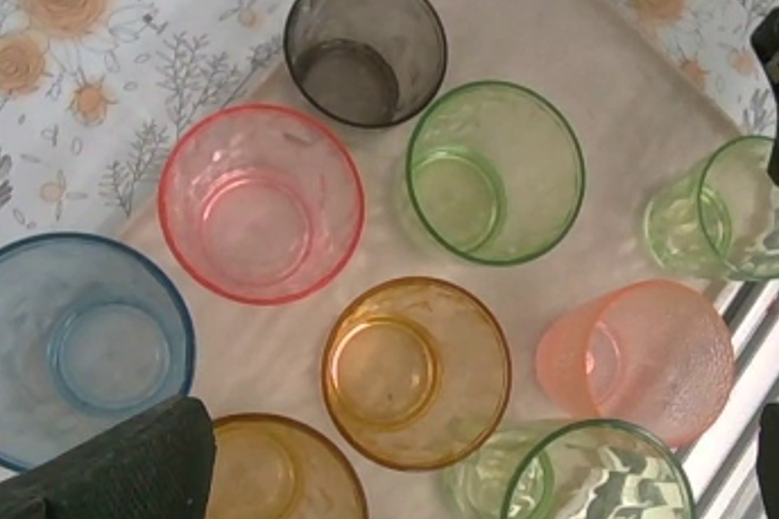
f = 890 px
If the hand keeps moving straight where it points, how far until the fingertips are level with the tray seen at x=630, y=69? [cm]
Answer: 35.8 cm
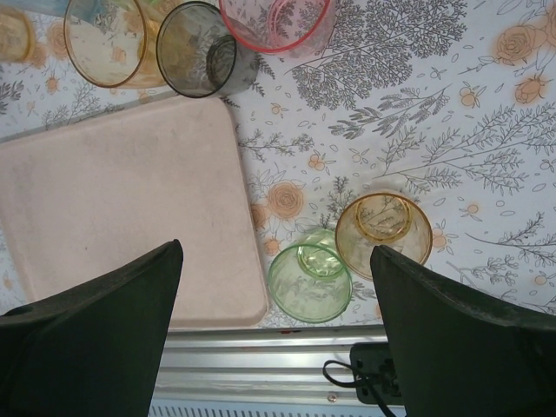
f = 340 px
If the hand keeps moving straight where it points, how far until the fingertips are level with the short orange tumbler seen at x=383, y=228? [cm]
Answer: 12.1 cm
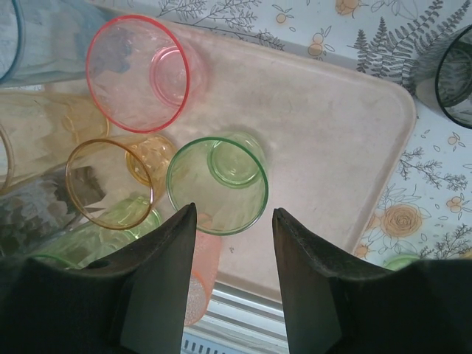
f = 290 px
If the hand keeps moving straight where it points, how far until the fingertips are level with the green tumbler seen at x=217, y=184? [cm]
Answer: 12.2 cm
